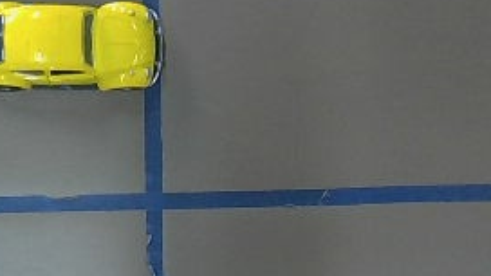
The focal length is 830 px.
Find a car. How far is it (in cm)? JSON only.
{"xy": [62, 46], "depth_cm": 44.9}
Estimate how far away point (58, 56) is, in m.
0.45
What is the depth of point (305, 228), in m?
0.50
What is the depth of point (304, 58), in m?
0.49
